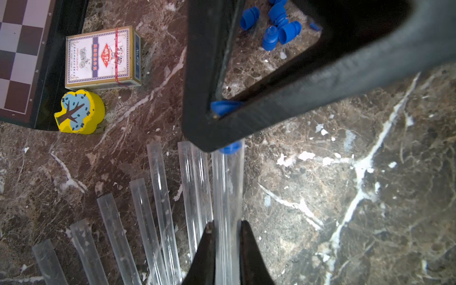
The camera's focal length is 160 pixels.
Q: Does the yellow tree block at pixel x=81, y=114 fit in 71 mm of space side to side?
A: Yep
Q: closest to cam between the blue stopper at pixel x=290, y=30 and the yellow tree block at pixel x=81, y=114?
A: Looks like the blue stopper.
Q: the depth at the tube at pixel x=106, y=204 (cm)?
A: 19.0 cm.
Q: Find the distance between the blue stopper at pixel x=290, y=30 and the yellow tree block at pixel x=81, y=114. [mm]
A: About 248 mm.
